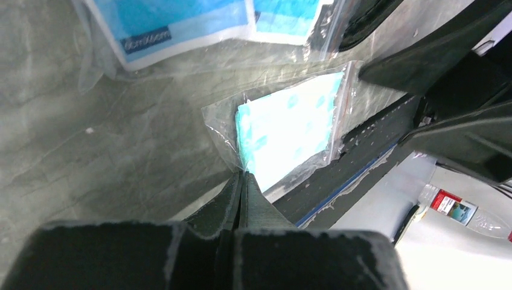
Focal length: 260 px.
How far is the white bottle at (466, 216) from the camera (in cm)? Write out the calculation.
Actual size ~ 5.7 cm
Edges: (463, 224), (472, 204)
Apparent size = sqrt((472 - 463)**2 + (224 - 204)**2) = 22 px
Depth = focal length * actual size / apparent size = 260 * 5.7 / 22 = 67.4 cm
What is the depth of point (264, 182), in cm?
17.9
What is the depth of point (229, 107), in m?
0.134
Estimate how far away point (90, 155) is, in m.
0.098
